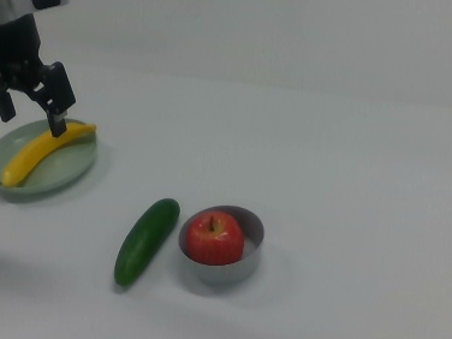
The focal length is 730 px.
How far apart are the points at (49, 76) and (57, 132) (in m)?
0.092
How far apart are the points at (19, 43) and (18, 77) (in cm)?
5.0
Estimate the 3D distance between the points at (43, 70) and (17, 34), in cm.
5.4
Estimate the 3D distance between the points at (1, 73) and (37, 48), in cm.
6.0
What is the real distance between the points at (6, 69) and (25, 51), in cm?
5.2
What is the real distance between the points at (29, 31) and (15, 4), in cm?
5.0
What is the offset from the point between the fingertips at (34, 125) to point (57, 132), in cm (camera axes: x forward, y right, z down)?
-3.4, 3.6, 0.9
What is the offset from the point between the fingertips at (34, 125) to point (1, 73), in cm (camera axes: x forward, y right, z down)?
-5.7, -2.8, -6.5
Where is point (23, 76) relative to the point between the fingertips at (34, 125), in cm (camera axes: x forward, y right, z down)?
-6.7, 0.1, -6.2
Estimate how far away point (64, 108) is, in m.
0.892
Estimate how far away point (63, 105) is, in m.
0.892
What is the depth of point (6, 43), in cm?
85.3
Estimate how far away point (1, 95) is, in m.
0.962
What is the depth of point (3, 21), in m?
0.831
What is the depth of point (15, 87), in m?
0.917
